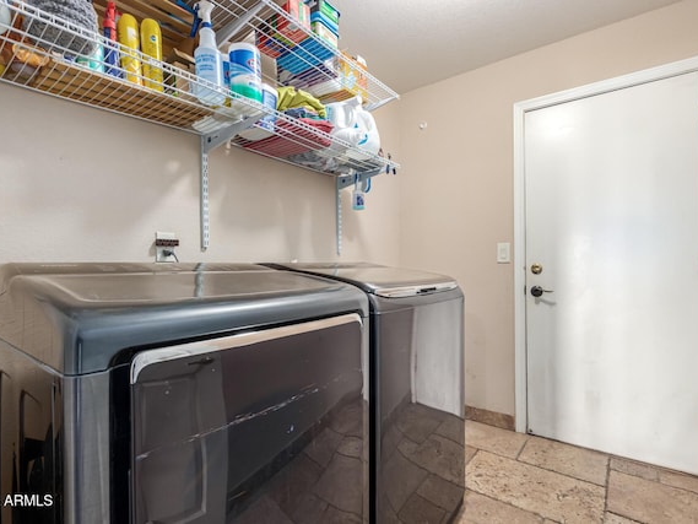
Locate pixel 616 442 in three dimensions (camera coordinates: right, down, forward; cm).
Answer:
(148, 100, 199)

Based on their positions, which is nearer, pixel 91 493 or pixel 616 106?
pixel 91 493

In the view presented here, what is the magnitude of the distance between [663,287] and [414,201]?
5.07 ft

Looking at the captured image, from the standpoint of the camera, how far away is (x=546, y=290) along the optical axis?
2.19 metres

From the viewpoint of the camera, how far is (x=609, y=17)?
1897 mm

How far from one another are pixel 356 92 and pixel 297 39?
0.41 metres

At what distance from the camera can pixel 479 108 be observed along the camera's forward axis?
242 cm

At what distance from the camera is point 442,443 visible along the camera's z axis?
1403 millimetres

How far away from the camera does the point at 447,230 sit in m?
2.56

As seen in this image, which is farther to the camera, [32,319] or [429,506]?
[429,506]

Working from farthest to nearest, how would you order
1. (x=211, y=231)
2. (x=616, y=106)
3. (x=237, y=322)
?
(x=616, y=106) → (x=211, y=231) → (x=237, y=322)

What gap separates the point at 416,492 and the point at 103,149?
1564mm

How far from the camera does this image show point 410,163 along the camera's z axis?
2.74m

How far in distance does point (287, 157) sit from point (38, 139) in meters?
0.93

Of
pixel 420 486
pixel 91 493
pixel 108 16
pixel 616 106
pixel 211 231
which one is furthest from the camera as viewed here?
pixel 616 106

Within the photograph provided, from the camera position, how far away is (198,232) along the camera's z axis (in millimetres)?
1481

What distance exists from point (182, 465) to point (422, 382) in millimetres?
864

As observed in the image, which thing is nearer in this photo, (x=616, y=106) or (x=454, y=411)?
(x=454, y=411)

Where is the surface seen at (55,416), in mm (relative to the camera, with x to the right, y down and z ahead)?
(-421, 222, 539)

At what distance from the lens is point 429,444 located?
133cm

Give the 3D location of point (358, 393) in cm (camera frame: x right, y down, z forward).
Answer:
(3, 36, 101)

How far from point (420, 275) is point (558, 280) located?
3.82 ft

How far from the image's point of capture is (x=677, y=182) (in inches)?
71.2
